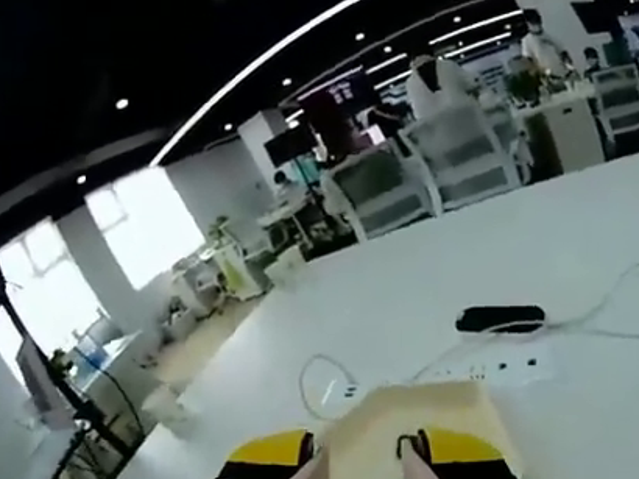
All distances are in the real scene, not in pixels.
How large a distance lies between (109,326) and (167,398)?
429.3 cm

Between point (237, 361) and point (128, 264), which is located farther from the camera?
point (128, 264)

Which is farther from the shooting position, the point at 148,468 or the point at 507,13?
the point at 507,13

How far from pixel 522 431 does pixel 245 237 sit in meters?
3.660

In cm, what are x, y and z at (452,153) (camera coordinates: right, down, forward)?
(65.8, -45.0, 153.6)

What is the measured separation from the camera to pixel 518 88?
2.236m

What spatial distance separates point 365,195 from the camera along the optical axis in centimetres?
189.4

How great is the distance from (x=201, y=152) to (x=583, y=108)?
5.786 meters

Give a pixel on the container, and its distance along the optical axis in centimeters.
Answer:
(376, 476), 24.5 centimeters

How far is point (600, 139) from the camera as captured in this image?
170.2cm

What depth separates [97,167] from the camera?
4.148 metres

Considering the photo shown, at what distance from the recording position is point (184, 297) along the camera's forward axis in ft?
14.319

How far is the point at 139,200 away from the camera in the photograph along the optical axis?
15.529 ft

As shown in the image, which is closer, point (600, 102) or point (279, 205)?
point (600, 102)

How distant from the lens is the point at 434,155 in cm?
158.9

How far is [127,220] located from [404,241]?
4887 mm

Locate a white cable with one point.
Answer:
(630,336)

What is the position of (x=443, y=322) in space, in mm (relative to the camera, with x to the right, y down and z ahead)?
(170, 113, 422)

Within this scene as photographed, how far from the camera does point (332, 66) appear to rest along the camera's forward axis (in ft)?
16.997
